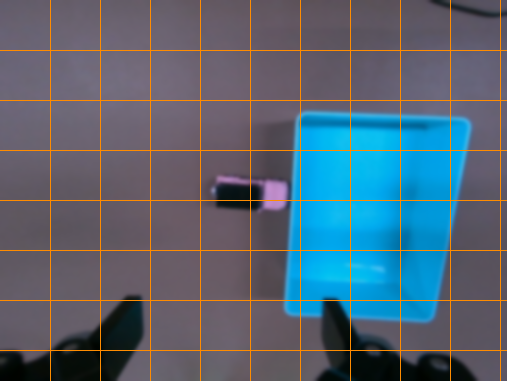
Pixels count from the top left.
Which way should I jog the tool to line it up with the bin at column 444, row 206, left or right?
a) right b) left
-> a) right
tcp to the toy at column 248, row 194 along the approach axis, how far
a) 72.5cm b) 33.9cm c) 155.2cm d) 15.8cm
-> b) 33.9cm
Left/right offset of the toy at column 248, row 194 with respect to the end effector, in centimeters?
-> Right 0.2cm.
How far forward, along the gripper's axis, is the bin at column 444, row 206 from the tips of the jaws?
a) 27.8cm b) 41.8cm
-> a) 27.8cm
